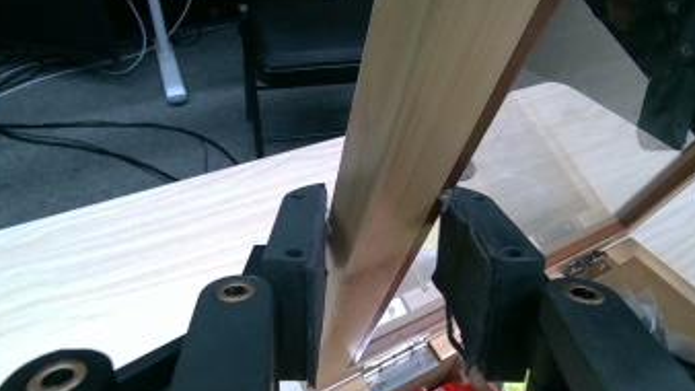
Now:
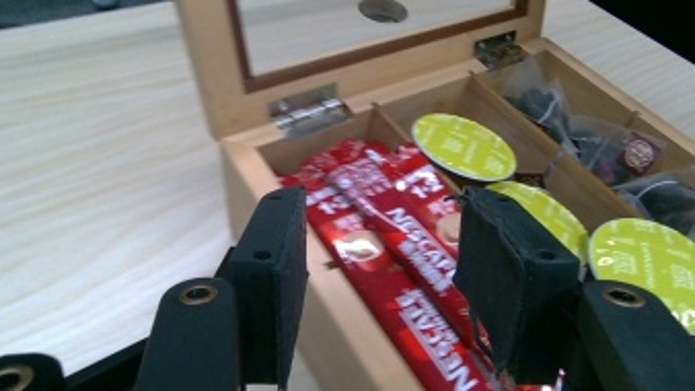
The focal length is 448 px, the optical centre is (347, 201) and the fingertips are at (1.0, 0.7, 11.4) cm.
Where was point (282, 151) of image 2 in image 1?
out of view
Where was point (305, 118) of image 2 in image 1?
[391, 365]
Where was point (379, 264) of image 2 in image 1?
out of view
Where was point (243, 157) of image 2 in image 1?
out of view
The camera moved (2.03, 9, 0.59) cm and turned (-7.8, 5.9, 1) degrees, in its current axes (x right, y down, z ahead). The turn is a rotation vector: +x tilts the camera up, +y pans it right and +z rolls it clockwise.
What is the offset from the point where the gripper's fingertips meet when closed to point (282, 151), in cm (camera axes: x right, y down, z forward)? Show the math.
Match in image 1: out of view, so can't triangulate
Depth by eye ≈ 20.9 cm
Right of the camera = (x - centre x) * depth / focal length = (282 - 347) * 20.9 / 448 = -3.0 cm
Down from the camera = (y - centre y) * depth / focal length = (151 - 201) * 20.9 / 448 = -2.3 cm
From the fingertips = (right, down, depth) - fingertips = (-3.0, -2.3, 20.9) - (1.0, 0.7, 11.4) = (-4.0, -3.0, 9.5) cm
Is that point where the fingertips would close? no
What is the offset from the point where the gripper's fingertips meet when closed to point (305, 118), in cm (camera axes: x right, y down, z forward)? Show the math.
Match in image 1: (391, 365)
Lens distortion: small
Without the rotation = (391, 365) rotated by (7.8, -5.9, -1) degrees = (346, 298)
Parallax in y = 298 - 118 = 180 px
Pixels from centre = 298 - 201 = 97 px
Depth = (focal length * move down - pixels from centre * move ahead) / parallax = (448 * 9 - 97 * 0.59) / 180 = (4032 - 57.23) / 180 = 3974.77 / 180 = 22.1 cm
Right of the camera = (x - centre x) * depth / focal length = (305 - 347) * 22.1 / 448 = -2.1 cm
Down from the camera = (y - centre y) * depth / focal length = (118 - 201) * 22.1 / 448 = -4.1 cm
From the fingertips = (right, down, depth) - fingertips = (-2.1, -4.1, 22.1) - (1.0, 0.7, 11.4) = (-3.1, -4.8, 10.7) cm
Is that point where the fingertips would close? no
